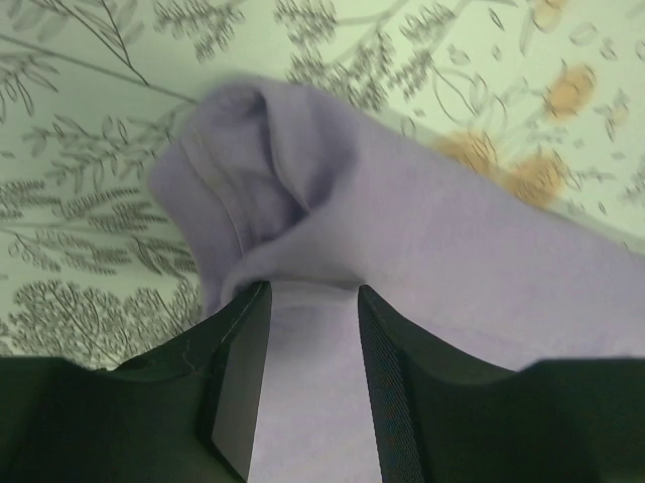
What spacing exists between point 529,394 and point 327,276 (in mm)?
124

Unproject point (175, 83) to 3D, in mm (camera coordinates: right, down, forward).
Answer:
(-42, -49, 118)

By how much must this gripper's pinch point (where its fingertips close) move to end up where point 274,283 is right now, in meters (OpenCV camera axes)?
(-0.014, -0.003, 0.005)

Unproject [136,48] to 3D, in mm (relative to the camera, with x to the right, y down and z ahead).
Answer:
(-51, -56, 112)

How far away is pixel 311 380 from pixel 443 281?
7.7 centimetres

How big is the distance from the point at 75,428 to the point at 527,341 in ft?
0.72

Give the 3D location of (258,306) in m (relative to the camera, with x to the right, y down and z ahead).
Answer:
(-0.017, 0.019, 0.122)

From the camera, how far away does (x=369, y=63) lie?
0.421ft

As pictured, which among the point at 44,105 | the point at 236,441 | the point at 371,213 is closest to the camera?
the point at 236,441

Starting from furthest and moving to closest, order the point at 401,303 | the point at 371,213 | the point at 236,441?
the point at 401,303, the point at 371,213, the point at 236,441

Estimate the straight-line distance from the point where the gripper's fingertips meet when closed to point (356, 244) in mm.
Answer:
26

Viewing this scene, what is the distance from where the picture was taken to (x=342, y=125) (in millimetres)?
134

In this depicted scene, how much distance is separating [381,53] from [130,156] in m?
0.09

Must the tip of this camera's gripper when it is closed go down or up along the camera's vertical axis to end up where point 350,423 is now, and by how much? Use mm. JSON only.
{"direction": "down", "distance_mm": 77}

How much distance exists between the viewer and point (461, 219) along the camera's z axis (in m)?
0.16

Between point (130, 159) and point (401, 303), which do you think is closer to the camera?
point (130, 159)

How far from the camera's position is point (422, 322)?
18.1 cm

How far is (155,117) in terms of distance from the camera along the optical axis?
0.400ft

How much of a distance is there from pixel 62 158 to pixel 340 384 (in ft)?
0.49

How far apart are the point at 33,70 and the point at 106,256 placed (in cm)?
6.2

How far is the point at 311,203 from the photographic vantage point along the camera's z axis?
143mm

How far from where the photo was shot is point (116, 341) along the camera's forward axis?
6.42 inches

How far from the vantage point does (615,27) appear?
0.14 metres

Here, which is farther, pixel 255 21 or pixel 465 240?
pixel 465 240

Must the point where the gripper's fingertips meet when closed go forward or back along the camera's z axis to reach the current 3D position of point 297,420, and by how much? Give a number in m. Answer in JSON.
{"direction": "forward", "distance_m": 0.052}

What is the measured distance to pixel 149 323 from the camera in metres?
0.16

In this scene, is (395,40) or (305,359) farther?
(305,359)
